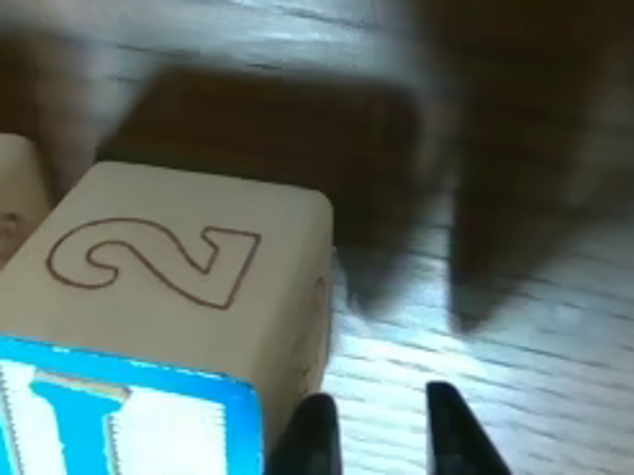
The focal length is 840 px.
measured depth of the spot at column 424, row 124 = 3.5 inches
the spot at column 632, row 196 observed depth = 3.5 inches
the spot at column 334, row 442 distance to camera = 3.4 inches
distance camera to the spot at column 111, row 183 = 3.8 inches
